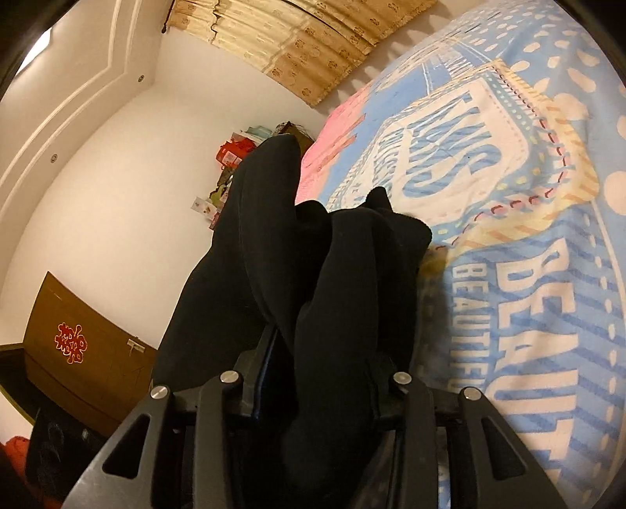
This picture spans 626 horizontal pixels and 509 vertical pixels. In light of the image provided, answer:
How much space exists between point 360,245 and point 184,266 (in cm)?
193.4

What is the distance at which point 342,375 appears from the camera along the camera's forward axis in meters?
0.078

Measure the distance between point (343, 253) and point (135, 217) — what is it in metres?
2.112

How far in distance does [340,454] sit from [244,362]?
0.050 m

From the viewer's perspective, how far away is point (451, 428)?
2.26 inches

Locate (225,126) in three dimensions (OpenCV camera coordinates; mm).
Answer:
(-941, -1518, 2110)

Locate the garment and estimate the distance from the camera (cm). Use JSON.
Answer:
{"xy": [344, 274], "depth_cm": 8.9}

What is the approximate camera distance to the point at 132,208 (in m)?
1.536

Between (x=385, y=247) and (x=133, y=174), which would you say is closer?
(x=385, y=247)

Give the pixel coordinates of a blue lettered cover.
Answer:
(528,274)

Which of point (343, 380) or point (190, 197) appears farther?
point (190, 197)

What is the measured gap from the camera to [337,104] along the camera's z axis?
1.610m

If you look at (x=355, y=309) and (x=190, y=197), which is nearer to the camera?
(x=355, y=309)

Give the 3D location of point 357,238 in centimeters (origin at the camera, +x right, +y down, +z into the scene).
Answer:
(1.7, -1.2, 9.4)

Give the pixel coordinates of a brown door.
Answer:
(78,352)

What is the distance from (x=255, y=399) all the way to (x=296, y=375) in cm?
1.9

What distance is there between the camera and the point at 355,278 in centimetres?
8.8

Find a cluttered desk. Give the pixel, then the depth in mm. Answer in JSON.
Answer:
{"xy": [243, 149], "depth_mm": 1914}

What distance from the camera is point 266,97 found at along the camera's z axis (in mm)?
1715

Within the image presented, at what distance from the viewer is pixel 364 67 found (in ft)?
4.098

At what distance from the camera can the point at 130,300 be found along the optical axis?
143.4 cm
